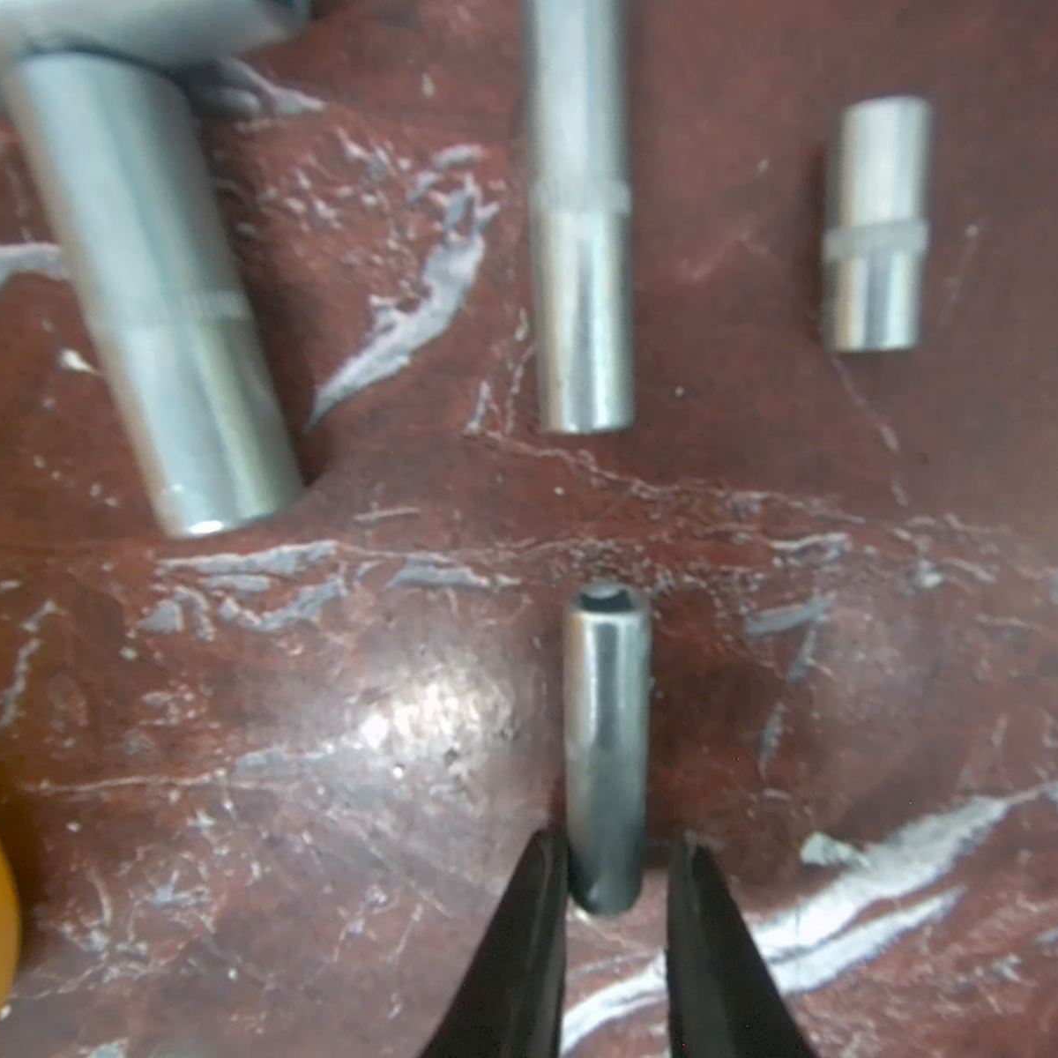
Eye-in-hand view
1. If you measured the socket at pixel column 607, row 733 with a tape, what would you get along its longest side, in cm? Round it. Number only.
5
